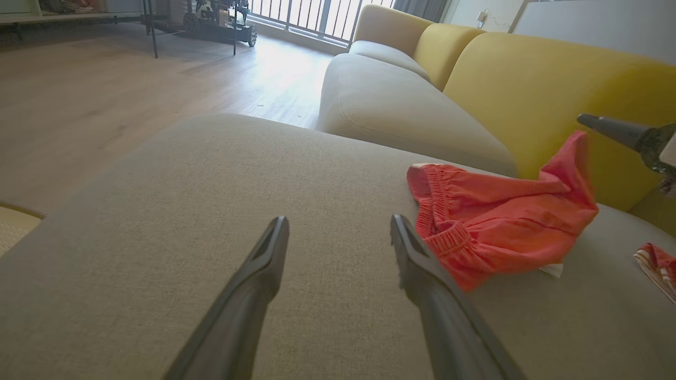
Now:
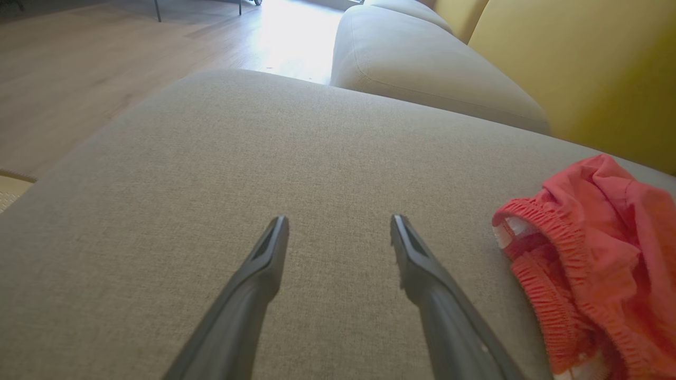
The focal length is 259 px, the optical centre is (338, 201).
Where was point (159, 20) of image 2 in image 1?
[156, 56]
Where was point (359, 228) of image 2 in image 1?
[341, 264]
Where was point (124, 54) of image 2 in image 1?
[120, 87]
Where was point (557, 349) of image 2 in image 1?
hidden
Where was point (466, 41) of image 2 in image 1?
[441, 88]
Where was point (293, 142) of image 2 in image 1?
[285, 185]
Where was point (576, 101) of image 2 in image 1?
[538, 145]
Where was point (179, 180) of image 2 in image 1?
[184, 219]
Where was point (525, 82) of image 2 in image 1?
[494, 127]
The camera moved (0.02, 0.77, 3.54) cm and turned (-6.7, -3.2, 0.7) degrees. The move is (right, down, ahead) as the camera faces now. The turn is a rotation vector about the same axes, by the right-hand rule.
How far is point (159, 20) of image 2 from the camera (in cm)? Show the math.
Match in image 1: (156, 56)
Lens distortion: too large to triangulate
Depth ≈ 158.4 cm
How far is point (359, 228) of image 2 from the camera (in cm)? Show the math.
Match in image 1: (341, 264)
Lens distortion: small
With the camera's turn undone = (341, 264) rotated by (6.7, 3.2, -0.7) degrees = (356, 233)
Disparity in y = 233 - 228 = 5 px, too small to triangulate
Depth ≈ 19.9 cm
